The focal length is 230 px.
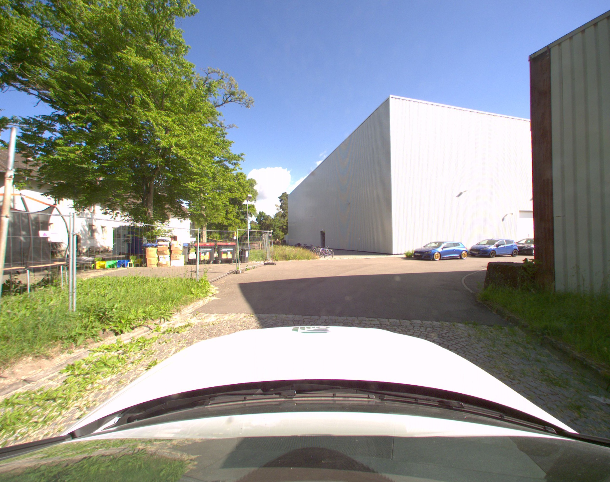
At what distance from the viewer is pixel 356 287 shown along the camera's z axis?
7.20 metres

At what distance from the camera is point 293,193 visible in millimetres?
60885

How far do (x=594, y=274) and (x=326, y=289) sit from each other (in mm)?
5563

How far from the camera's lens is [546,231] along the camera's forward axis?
5.23 meters

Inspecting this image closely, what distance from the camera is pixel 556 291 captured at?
4.59 meters

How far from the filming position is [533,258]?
5.25 metres

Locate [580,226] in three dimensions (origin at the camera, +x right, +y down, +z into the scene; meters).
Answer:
(5.62, -0.28, 4.63)

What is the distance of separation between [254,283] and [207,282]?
1.61m

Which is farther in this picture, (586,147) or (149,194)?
(149,194)

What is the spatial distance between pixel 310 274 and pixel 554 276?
7.01m

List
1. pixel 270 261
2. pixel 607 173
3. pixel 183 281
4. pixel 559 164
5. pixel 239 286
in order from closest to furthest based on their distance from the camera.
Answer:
1. pixel 607 173
2. pixel 559 164
3. pixel 183 281
4. pixel 239 286
5. pixel 270 261

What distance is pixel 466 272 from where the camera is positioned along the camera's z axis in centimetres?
1082

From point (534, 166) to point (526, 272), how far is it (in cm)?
248

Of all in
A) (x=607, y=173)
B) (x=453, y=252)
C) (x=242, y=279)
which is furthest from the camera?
(x=453, y=252)

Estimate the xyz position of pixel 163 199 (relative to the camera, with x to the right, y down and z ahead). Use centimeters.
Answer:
(-1166, -340, 1928)

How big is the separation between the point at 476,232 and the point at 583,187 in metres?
22.3

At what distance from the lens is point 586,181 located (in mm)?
4534

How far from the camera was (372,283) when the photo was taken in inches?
309

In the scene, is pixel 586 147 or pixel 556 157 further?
pixel 556 157

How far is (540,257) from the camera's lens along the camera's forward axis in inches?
210

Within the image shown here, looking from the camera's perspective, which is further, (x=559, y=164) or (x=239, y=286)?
(x=239, y=286)

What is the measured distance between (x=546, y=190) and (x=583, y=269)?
1.84 m

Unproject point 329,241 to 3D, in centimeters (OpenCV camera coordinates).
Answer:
(387, -1, 3648)
